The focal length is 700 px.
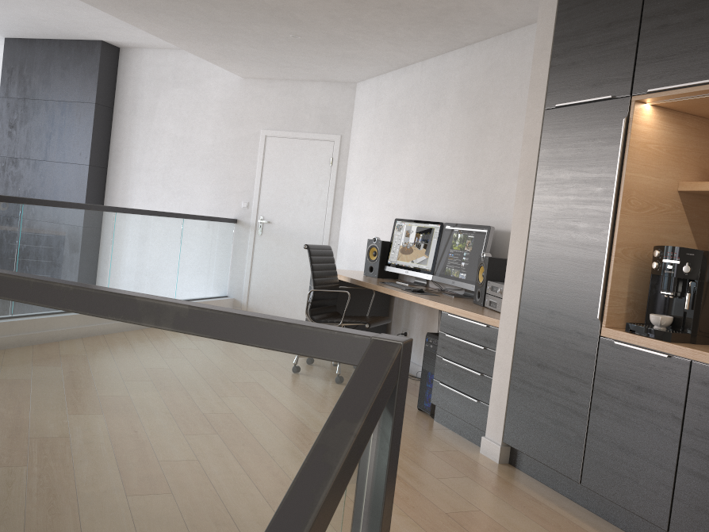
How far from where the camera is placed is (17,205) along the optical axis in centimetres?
519

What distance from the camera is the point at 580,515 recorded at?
10.3 ft

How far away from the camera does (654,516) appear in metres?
2.83

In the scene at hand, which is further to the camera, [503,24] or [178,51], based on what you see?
[178,51]

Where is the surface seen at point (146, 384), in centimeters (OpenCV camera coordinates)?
(-37, 21, 128)

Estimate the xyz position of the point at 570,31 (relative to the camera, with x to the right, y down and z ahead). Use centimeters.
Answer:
(110, -119, 353)

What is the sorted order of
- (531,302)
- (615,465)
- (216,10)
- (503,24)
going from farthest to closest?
(216,10), (503,24), (531,302), (615,465)

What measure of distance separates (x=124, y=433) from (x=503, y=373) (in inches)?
111

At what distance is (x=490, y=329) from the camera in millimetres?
3953

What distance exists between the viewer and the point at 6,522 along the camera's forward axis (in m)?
1.40

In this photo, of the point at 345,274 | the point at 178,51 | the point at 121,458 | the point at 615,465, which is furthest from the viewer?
the point at 178,51

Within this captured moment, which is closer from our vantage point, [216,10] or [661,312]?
[661,312]

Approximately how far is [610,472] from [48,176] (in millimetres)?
7611

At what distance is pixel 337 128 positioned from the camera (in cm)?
759

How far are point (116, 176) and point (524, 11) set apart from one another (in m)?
5.76

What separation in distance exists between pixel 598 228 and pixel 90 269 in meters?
4.33

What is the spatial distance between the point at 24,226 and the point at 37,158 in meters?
3.82

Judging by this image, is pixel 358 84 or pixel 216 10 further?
pixel 358 84

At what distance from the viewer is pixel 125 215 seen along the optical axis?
630cm

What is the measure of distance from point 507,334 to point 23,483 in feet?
9.29

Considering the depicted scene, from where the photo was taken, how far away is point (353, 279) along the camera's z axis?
5.72 meters

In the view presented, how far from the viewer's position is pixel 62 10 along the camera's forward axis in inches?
282

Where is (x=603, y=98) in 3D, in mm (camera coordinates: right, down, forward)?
(1169, -784, 3260)
